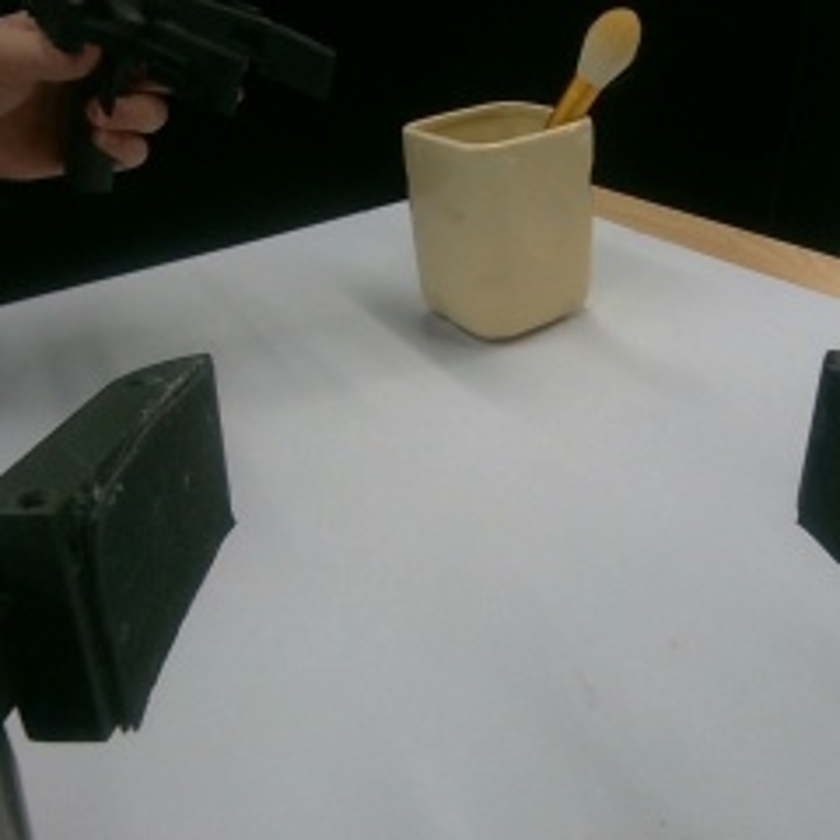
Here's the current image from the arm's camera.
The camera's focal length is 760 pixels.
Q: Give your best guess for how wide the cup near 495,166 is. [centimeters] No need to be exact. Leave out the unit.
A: 10
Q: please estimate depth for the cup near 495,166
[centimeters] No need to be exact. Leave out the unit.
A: 37
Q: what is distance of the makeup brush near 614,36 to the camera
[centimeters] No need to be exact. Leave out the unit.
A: 37
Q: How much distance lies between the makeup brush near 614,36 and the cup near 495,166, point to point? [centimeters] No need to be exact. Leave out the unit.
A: 9
